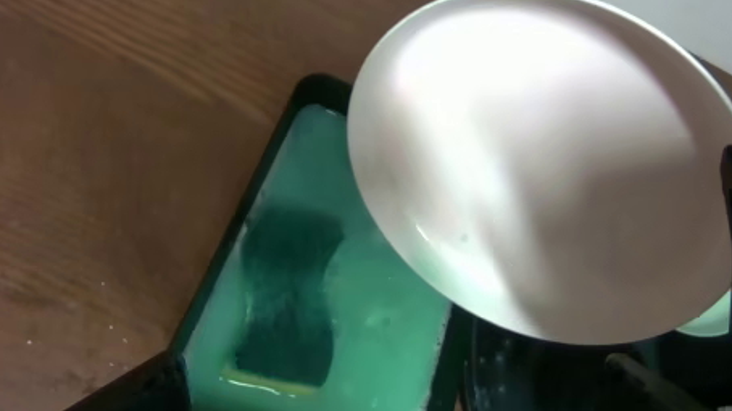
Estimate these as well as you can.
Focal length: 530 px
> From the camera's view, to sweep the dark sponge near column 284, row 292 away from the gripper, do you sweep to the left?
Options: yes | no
yes
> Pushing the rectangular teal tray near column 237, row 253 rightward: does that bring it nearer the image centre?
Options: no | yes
yes
